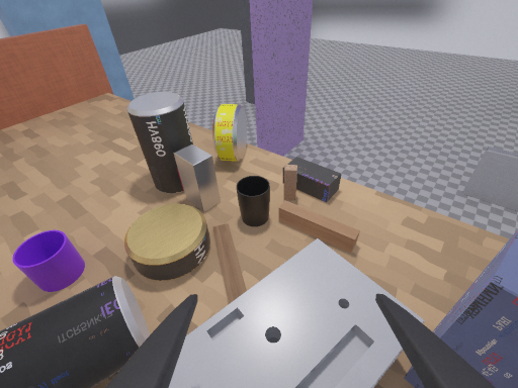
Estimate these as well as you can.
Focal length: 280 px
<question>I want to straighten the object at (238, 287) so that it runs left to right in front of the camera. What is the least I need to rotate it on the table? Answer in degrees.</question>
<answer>About 74°.</answer>
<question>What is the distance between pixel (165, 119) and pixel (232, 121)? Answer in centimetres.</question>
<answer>About 9.9 cm.</answer>
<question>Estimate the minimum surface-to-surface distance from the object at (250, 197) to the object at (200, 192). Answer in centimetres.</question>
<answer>About 3.6 cm.</answer>
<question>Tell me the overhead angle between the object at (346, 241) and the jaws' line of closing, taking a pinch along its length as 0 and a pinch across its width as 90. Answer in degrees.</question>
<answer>About 34°.</answer>
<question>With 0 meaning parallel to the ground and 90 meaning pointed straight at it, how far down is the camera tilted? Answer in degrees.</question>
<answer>About 40°.</answer>
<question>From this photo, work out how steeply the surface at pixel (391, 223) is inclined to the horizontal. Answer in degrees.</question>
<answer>About 0°.</answer>
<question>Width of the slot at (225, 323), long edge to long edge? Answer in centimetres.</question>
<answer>About 0.8 cm.</answer>
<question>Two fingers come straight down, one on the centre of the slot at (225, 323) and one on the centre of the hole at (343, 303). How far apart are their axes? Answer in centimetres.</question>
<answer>About 8.1 cm.</answer>
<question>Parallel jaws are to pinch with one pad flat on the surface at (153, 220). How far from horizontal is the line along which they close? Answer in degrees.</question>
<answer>About 90°.</answer>
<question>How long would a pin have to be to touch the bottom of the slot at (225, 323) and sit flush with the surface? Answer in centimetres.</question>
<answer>About 0.8 cm.</answer>
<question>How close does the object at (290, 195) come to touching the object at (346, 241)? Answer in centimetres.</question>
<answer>About 2.5 cm.</answer>
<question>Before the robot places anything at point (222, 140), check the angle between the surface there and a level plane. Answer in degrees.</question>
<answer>About 77°.</answer>
